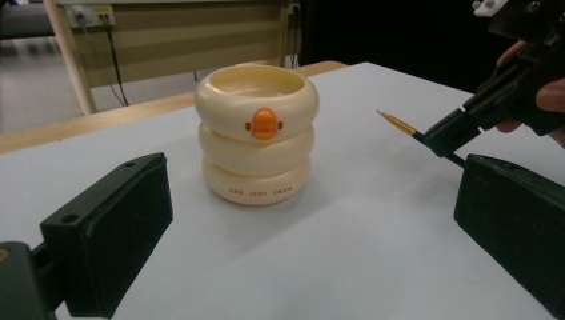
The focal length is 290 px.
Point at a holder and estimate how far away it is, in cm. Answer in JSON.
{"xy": [257, 134], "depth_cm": 20.4}
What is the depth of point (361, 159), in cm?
33.2
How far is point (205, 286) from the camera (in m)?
0.196
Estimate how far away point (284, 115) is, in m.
0.207
